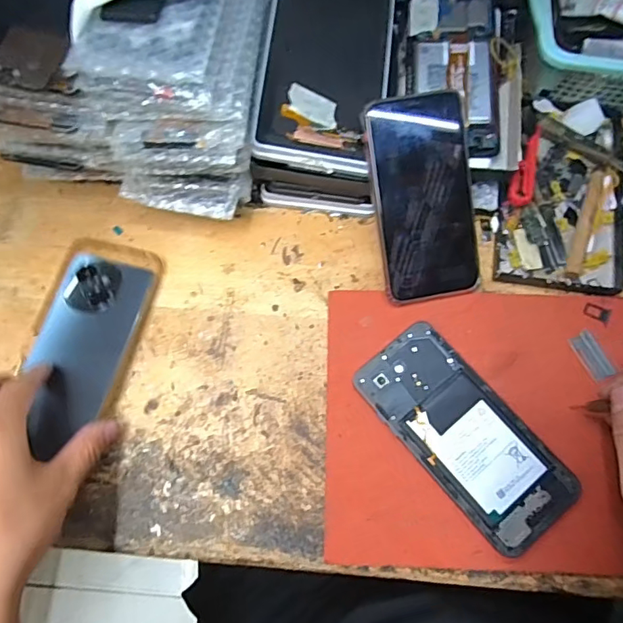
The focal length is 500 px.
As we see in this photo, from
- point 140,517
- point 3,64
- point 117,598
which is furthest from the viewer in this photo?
point 117,598

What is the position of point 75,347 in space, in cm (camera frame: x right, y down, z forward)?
(-18.3, 2.9, 38.2)

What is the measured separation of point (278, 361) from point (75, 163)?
21.9 centimetres

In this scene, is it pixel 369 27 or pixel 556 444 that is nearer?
pixel 556 444

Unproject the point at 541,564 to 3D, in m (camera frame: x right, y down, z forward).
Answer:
(0.158, 0.174, 0.342)

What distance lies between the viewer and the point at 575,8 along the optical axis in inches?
17.69

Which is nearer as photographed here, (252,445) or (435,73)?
(252,445)

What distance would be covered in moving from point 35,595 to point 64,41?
999 mm

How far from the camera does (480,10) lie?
1.411ft

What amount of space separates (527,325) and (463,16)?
0.859 feet

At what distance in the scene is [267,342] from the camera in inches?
15.57

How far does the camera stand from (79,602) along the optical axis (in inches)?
36.94

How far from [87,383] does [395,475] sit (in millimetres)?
239

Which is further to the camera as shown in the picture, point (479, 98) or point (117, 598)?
point (117, 598)

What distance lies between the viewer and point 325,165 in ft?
1.275

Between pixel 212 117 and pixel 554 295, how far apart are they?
296 millimetres

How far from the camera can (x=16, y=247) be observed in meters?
0.414

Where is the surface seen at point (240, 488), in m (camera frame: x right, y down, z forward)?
(-0.052, 0.129, 0.359)

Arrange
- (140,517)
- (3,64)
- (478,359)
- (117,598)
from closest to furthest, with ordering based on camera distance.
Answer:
(3,64) → (140,517) → (478,359) → (117,598)

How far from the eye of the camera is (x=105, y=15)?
310 mm

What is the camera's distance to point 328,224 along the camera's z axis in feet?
1.407

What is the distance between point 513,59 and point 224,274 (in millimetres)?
298

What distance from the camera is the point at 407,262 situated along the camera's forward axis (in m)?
0.391
